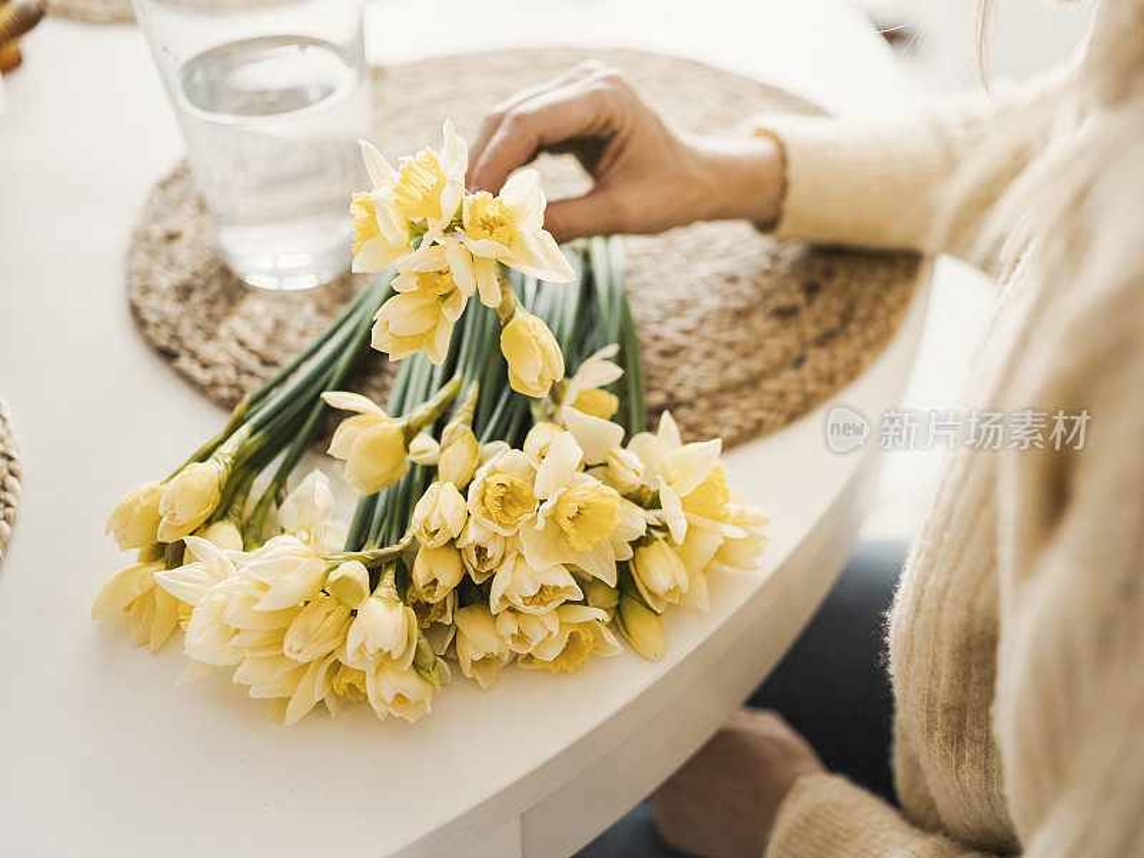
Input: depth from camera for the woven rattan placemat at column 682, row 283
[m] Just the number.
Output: 0.731
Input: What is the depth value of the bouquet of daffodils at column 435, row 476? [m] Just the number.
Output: 0.598
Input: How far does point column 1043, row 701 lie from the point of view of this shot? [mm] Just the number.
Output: 471
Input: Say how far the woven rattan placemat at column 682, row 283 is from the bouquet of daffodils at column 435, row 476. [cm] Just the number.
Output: 19.2
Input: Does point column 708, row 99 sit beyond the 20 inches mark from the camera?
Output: yes
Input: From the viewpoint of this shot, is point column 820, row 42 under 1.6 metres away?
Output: yes
